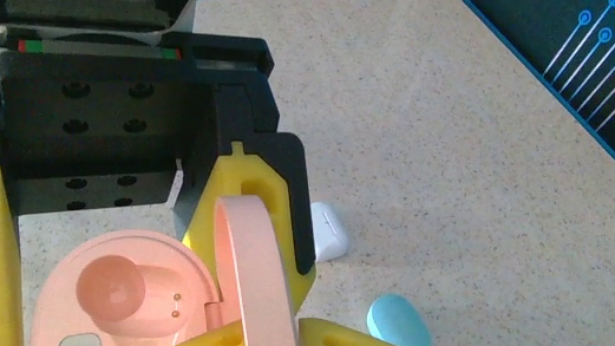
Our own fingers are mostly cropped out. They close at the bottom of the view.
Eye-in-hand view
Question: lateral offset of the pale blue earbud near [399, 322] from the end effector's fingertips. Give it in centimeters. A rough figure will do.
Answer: 10cm to the right

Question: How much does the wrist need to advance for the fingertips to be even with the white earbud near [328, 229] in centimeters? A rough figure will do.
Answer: ~30cm

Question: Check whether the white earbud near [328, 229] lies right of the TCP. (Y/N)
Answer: Y

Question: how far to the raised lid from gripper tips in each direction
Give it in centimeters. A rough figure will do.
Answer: 0cm to the left, 2cm up, 1cm back

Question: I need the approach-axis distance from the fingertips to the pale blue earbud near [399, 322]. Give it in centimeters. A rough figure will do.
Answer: ~22cm

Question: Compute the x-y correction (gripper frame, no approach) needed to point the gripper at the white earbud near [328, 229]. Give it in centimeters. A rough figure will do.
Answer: 5cm to the right, 17cm down

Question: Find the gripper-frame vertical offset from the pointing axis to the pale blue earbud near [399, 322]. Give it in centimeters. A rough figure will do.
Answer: 21cm down

